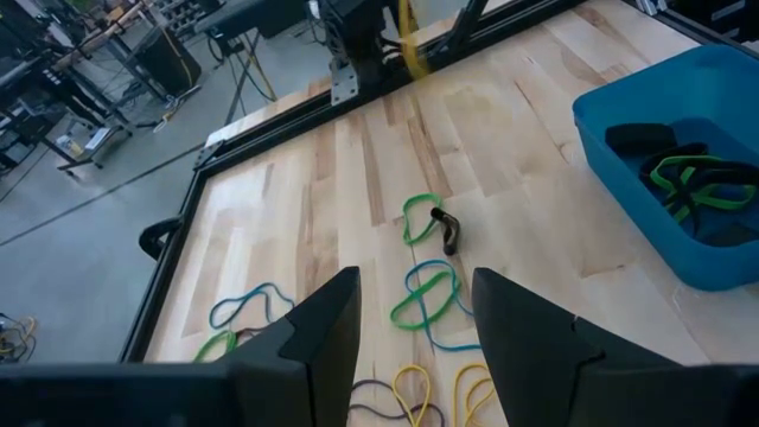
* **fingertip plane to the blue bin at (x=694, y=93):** 10.6 inches.
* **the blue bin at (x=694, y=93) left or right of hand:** Right.
